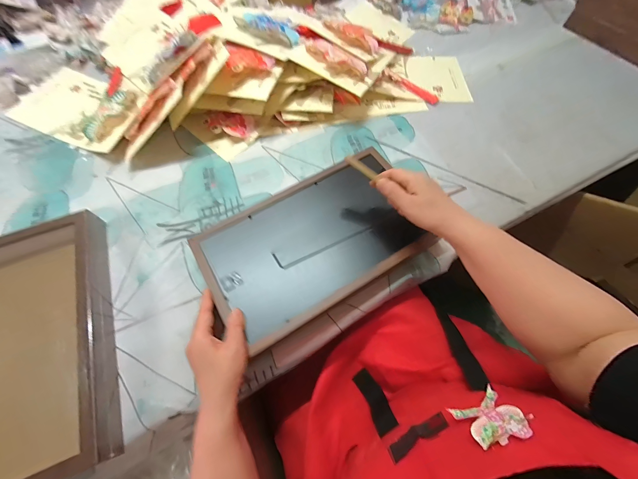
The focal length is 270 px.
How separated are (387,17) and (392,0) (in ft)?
0.335

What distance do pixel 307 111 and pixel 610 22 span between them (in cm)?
85.0

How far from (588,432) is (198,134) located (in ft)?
2.186

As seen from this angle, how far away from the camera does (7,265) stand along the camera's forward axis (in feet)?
1.469

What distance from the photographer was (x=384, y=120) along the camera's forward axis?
0.577 meters

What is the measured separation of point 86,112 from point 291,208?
1.819ft

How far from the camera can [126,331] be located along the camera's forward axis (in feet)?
1.280

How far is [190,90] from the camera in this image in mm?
503

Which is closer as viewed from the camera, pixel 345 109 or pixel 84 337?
pixel 84 337

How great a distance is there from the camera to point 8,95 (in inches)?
23.47

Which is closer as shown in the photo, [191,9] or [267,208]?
[267,208]

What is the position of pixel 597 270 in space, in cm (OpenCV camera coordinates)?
(74.7, 8.2, 72.3)

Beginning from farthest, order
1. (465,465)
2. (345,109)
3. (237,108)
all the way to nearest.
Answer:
(345,109)
(237,108)
(465,465)

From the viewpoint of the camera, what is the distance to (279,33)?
21.36 inches

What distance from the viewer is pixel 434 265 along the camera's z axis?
439mm

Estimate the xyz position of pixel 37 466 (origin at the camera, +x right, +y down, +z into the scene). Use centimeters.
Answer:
(-40.9, 33.0, 39.3)

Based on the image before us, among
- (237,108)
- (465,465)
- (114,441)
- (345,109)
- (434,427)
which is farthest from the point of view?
(345,109)

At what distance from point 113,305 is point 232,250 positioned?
7.89 inches

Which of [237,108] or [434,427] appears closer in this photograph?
[434,427]

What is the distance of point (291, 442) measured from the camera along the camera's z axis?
0.445 m

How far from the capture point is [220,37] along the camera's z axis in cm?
55.1

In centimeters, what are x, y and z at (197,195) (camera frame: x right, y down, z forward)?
(-22.3, -8.1, 49.5)

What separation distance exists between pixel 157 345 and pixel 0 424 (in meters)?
0.242
